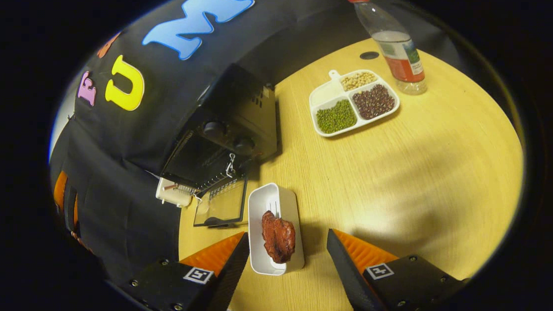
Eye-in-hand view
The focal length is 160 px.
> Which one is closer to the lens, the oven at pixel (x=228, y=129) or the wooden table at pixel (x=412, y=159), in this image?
wooden table
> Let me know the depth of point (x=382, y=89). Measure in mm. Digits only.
189
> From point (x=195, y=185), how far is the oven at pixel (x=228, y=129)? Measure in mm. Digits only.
292
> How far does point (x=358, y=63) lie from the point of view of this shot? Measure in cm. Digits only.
27.3
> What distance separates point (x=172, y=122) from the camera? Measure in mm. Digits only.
585
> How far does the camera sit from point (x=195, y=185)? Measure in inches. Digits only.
17.2
